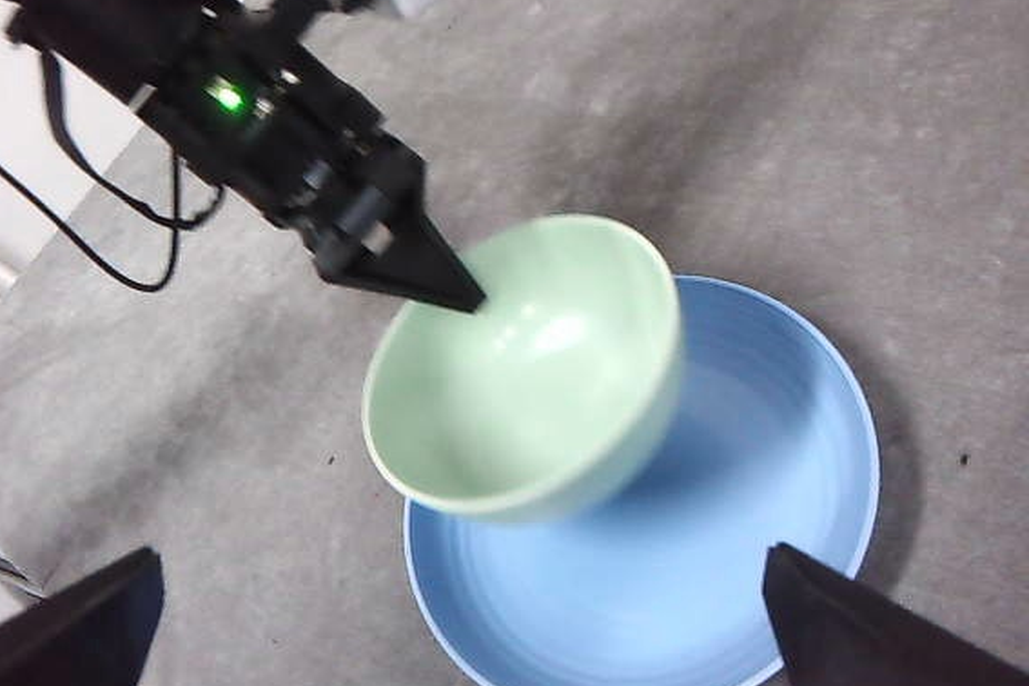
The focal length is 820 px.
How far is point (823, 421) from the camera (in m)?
0.320
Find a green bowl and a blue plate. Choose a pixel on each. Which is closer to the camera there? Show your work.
Green bowl: at (514, 412), depth ≈ 37.2 cm
Blue plate: at (616, 614), depth ≈ 32.6 cm
Comparison: 32.6 < 37.2
Closer to the camera: blue plate
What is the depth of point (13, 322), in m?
0.721
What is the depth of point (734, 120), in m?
0.441
